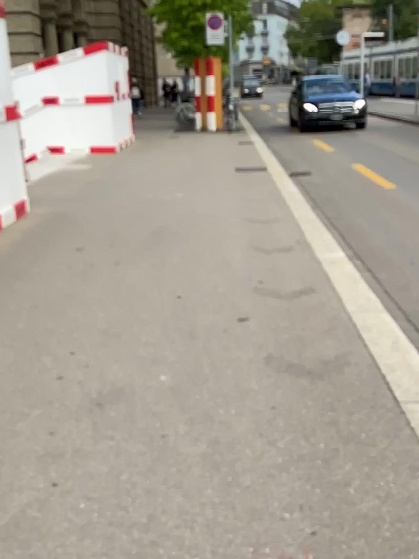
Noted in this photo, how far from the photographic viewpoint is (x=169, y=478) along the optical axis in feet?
9.02

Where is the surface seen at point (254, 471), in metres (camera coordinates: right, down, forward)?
(0.16, 0.70, 2.79)

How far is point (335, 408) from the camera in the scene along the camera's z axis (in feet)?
11.0

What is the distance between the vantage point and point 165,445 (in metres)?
3.00

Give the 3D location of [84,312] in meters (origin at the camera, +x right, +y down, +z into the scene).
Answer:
(-0.75, 0.20, 4.75)

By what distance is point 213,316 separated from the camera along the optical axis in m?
4.64

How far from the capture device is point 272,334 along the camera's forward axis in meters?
4.32

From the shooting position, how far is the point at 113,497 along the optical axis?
2.63 m

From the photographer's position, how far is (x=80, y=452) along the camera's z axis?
2952mm

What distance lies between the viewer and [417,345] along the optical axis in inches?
165

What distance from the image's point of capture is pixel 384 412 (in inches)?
131
